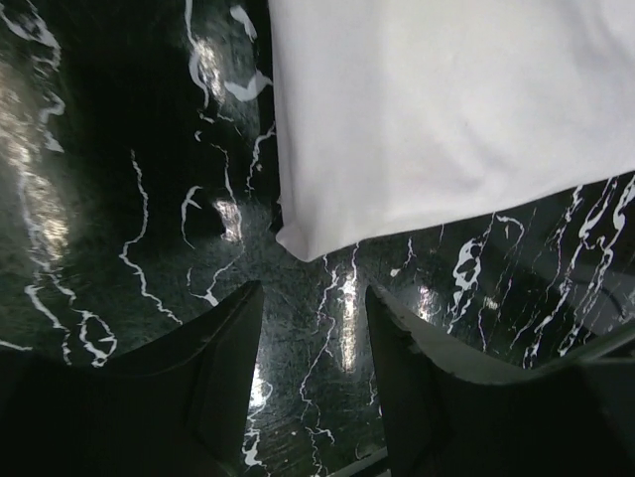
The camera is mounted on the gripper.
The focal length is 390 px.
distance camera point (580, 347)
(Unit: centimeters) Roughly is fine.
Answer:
Around 44 centimeters
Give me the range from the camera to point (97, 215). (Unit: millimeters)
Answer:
Around 138 millimeters
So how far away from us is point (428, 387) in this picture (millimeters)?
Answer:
Around 68 millimeters
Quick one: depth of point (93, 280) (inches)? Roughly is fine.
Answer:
Around 6 inches
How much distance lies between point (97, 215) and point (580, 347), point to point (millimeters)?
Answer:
Around 502 millimeters
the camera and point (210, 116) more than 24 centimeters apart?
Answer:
No
